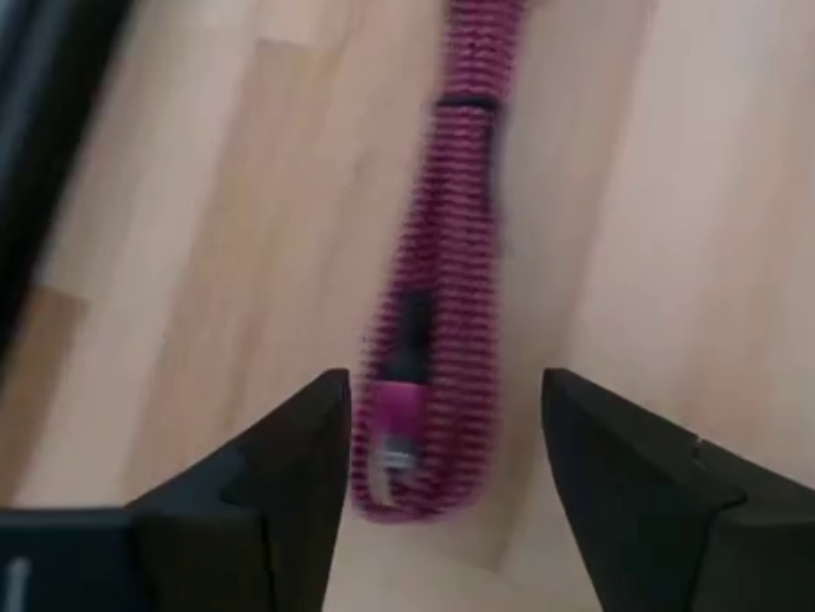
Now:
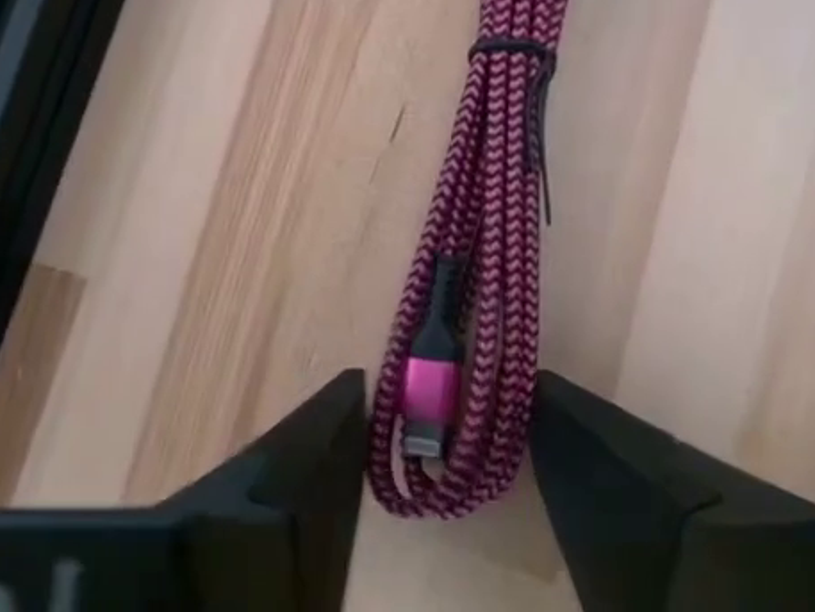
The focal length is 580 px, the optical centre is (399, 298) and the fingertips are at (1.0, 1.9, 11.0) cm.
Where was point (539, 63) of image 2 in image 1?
[495, 116]
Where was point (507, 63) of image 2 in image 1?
[467, 116]
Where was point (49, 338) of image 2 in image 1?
[53, 355]
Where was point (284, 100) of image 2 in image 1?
[264, 140]
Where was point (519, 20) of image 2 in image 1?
[477, 78]
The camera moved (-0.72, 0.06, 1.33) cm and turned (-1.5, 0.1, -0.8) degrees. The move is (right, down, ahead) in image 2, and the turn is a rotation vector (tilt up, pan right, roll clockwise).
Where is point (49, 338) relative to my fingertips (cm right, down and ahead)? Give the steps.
Same point in image 1: (53, 355)
Lens distortion: small
With the camera's turn undone = (53, 355) rotated by (1.5, -0.1, 0.8) degrees = (52, 335)
Shift in x = 52 − 49 = 3 px, too small to triangulate
Estimated depth ≈ 12.5 cm
Right of the camera = (x − centre x) × depth ÷ focal length = (49 − 399) × 12.5 ÷ 580 = -7.5 cm
Down from the camera = (y − centre y) × depth ÷ focal length = (338 − 298) × 12.5 ÷ 580 = 0.9 cm
Offset = (right, down, depth) − fingertips = (-7.5, 0.9, 12.5) − (1.0, 1.9, 11.0) = (-8.5, -1.0, 1.5) cm
Between the fingers? no
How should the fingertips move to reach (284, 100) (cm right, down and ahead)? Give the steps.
Same point in image 1: (264, 140)
Lens distortion: small
With the camera's turn undone = (264, 140) rotated by (1.5, -0.1, 0.8) degrees = (264, 122)
Shift in y = 122 − 100 = 22 px
Pixels from centre = 122 − 298 = -176 px
Depth = (focal length × move down − pixels from centre × move ahead) ÷ shift = (580 × 0.06 − (-176) × 1.33) ÷ 22 = (34.8 − (-234.08)) ÷ 22 = 268.88 ÷ 22 = 12.2 cm
Right of the camera = (x − centre x) × depth ÷ focal length = (284 − 399) × 12.2 ÷ 580 = -2.4 cm
Down from the camera = (y − centre y) × depth ÷ focal length = (100 − 298) × 12.2 ÷ 580 = -4.2 cm
Offset = (right, down, depth) − fingertips = (-2.4, -4.2, 12.2) − (1.0, 1.9, 11.0) = (-3.4, -6.1, 1.2) cm
Between the fingers? no
